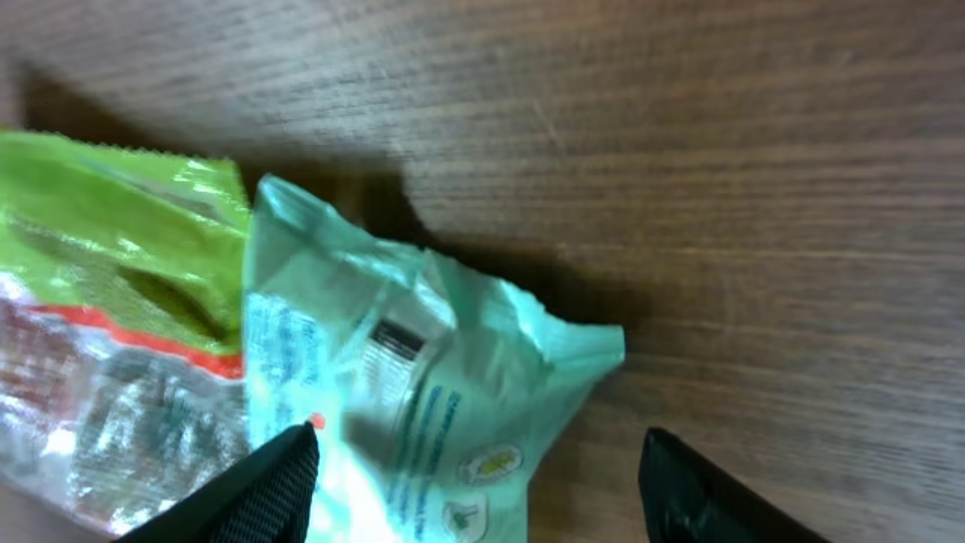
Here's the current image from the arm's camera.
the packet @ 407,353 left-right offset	0.012 m left.
